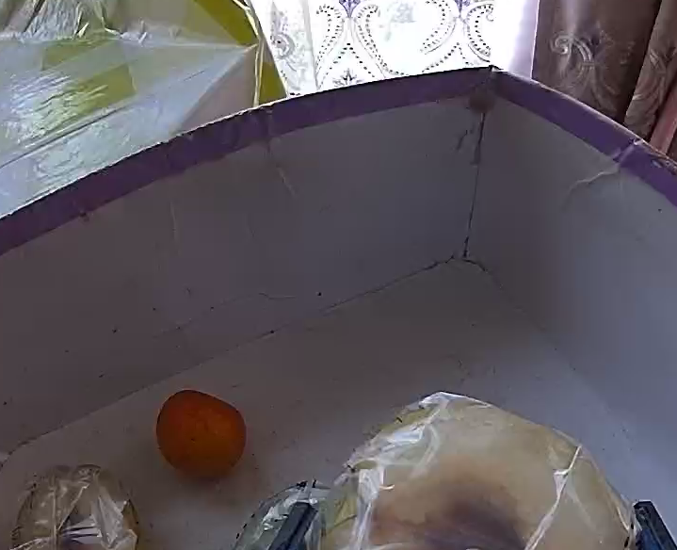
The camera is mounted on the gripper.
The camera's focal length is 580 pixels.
Operator: What's the distance between the surface at <144, 320> and the surface at <45, 52> in cm?
Robot: I get 24.2 centimeters.
Operator: What is the distance between the camera and the surface at <144, 320> in cm?
Robot: Roughly 25.2 centimeters.
Operator: Give me the depth of the surface at <92, 151>. In cm, please.
Robot: It's roughly 23.1 centimeters from the lens.
Operator: For this image, determine the depth of the surface at <520, 111>. In cm, please.
Robot: That's 23.6 centimeters.
Operator: I want to know how far the surface at <602, 330> is from the surface at <623, 301>. In cm, please.
Robot: Best guess: 2.1 centimeters.
